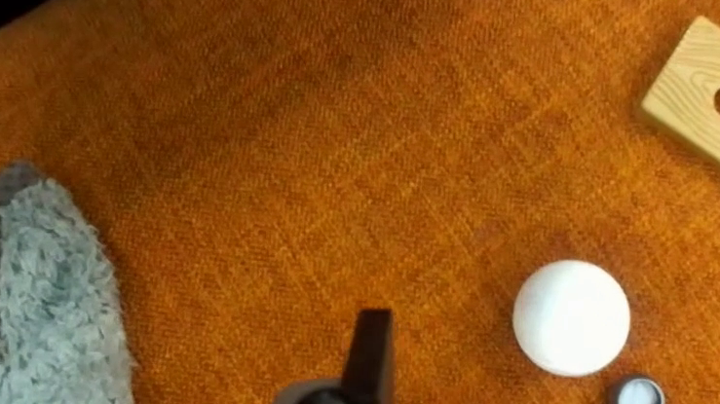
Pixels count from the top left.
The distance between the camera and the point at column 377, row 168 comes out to 256mm.
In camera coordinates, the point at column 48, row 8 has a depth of 275mm.
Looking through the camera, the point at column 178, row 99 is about 266mm away.
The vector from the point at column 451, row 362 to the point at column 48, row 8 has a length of 189mm.
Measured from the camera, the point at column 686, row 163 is 248mm away.
